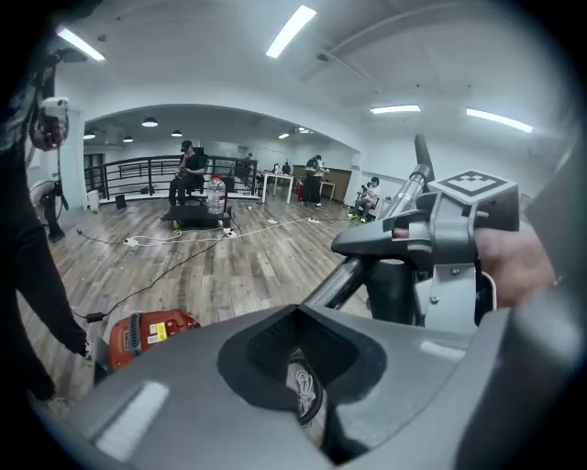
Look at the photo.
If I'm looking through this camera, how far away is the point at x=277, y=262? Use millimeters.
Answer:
Approx. 1376 millimeters.
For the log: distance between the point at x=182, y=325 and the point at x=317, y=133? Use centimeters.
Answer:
Approx. 500 centimeters.
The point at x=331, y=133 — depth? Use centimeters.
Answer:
Approx. 385 centimeters.
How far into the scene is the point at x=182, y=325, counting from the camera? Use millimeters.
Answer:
Approx. 302 millimeters.
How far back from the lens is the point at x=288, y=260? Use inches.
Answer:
Approx. 57 inches.
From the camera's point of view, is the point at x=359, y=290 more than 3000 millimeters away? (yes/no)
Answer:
No.
